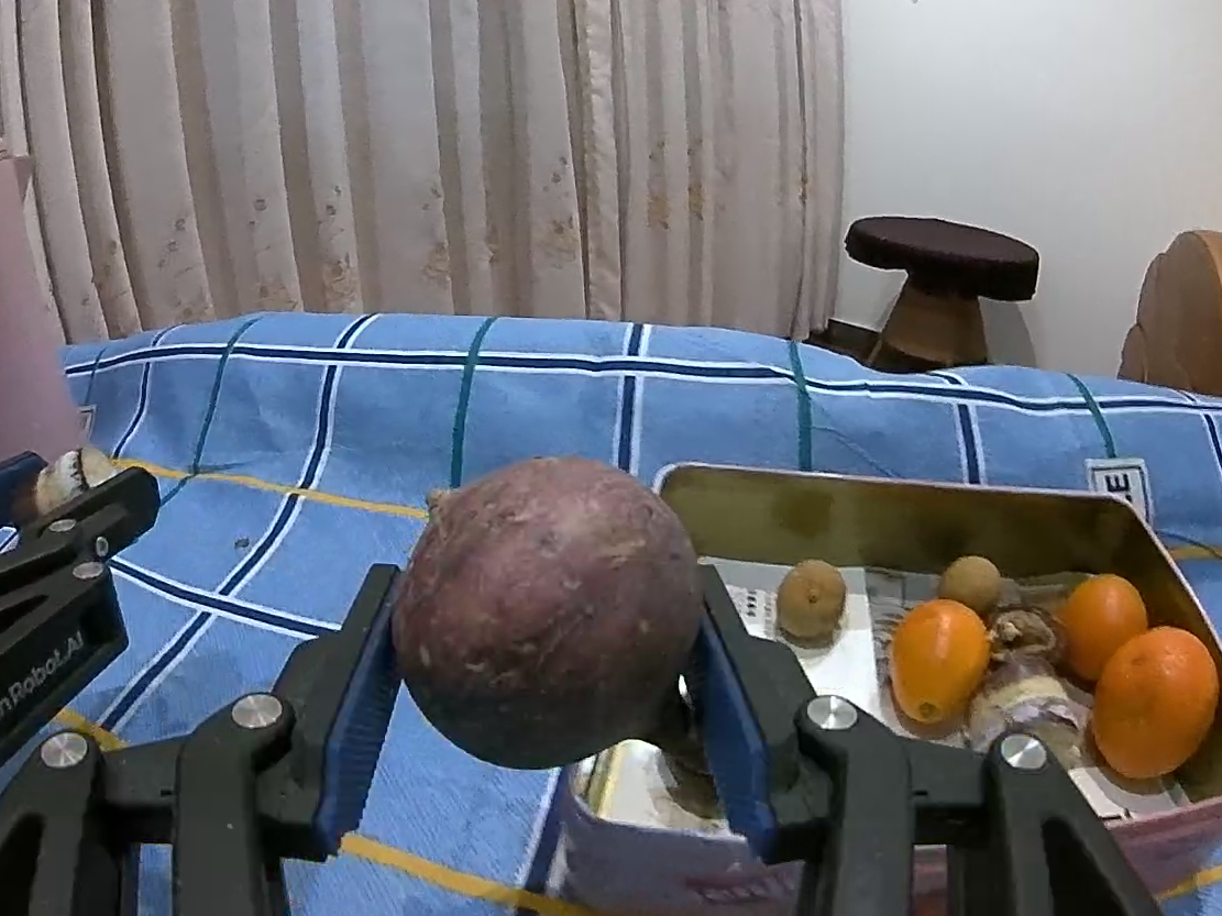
Q: To pick up the round purple-brown fruit @ (x=547, y=611), how wide is it across?
A: I'd say 4.2cm.
Q: Depth to the round purple-brown fruit @ (x=547, y=611), please.
A: The round purple-brown fruit @ (x=547, y=611) sits about 8.0cm away.
Q: the depth at the pink tin @ (x=723, y=885)?
A: 11.4cm from the camera.
